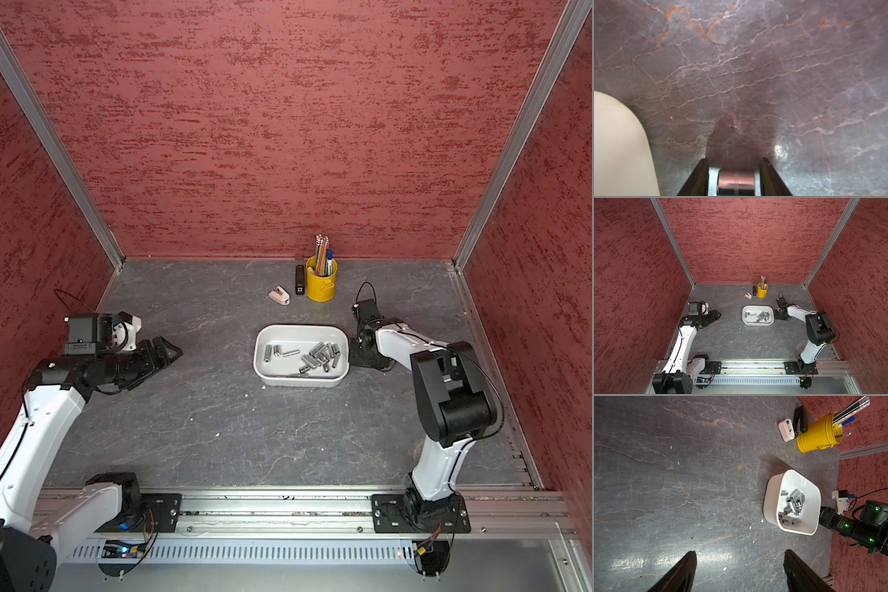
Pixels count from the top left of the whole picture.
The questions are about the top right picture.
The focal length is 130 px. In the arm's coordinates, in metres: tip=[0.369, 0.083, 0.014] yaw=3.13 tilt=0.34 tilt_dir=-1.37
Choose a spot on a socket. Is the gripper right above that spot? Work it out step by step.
Socket: pixel (736, 183)
Going straight down, the gripper lands at: (733, 166)
Offset right in the picture ≈ 0.003 m
Offset up in the picture ≈ -0.004 m
Picture right, in the arm's axes = (cos(yaw), sin(yaw)) = (cos(3.13), sin(3.13)) = (-1.000, 0.012)
Picture up, in the arm's axes = (-sin(yaw), cos(yaw)) = (-0.012, -1.000)
Move = offset right × picture right + offset up × picture up = 0.003 × (-1.000, 0.012) + (-0.004) × (-0.012, -1.000) = (-0.003, 0.004) m
Goal = tip + move = (0.369, 0.083) + (-0.003, 0.004) = (0.366, 0.087) m
Length of the move = √((-0.003)² + 0.004²) = 0.005 m
Lined up (within 0.02 m)? 0.005 < 0.02, so yes
